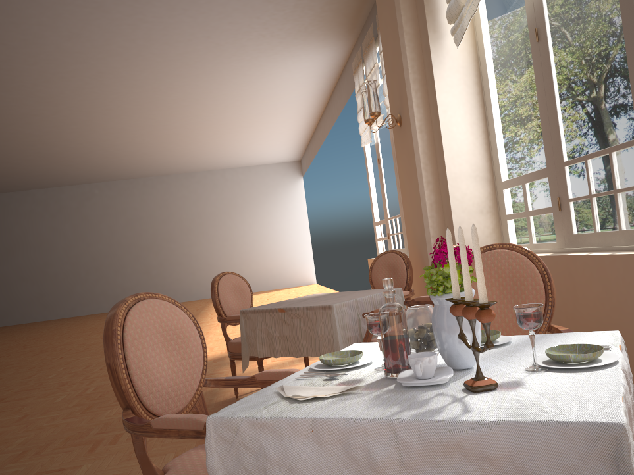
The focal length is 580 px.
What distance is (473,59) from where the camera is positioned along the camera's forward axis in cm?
426

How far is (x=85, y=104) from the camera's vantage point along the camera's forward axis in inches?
396

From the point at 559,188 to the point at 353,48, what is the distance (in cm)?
612

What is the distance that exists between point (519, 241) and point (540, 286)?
6.52 feet

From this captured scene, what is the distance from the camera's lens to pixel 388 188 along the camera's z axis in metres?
7.46

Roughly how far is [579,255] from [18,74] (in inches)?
316

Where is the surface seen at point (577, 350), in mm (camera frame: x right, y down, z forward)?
(578, 251, 1287)

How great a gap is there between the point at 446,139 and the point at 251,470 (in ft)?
11.3

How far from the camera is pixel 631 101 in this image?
2687 millimetres

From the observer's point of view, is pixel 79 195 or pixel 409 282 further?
pixel 79 195

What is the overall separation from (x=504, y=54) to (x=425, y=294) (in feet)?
6.04

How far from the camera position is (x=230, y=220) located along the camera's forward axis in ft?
60.7

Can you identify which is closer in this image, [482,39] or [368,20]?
[482,39]

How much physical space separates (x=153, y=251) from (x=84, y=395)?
44.1 ft

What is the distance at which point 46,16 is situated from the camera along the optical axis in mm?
6612

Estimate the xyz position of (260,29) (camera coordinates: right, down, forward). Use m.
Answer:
(-0.74, -2.74, 7.75)

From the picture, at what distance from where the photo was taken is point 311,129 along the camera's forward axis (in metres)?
14.4

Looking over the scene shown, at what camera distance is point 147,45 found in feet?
25.6

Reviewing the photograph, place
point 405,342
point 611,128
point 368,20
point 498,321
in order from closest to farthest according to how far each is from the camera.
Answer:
point 405,342 < point 498,321 < point 611,128 < point 368,20

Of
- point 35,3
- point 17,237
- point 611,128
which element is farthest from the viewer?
point 17,237

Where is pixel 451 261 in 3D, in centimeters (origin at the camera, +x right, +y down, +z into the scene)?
(28, 5, 120)

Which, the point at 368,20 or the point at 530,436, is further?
the point at 368,20

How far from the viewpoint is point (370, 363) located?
1520 millimetres
